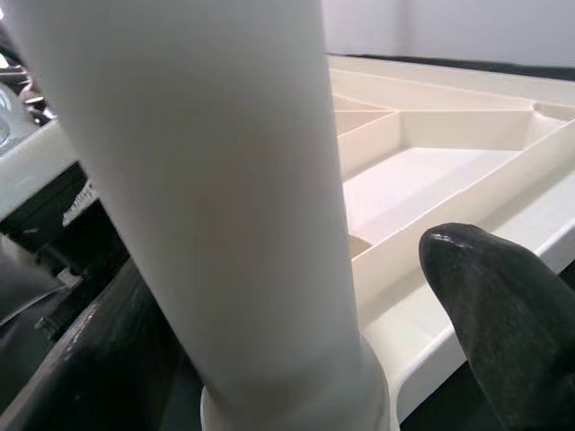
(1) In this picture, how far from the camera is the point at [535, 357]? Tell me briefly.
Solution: 5.9cm or so.
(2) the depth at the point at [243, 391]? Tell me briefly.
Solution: About 6.4cm from the camera.
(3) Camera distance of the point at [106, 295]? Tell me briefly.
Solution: Estimated at 6.7cm.
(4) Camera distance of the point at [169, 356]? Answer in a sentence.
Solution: It's about 6.7cm away.
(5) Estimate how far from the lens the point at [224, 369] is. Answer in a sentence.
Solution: It's roughly 6.3cm from the lens.
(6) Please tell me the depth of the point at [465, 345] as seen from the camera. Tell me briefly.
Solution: Around 8.1cm.
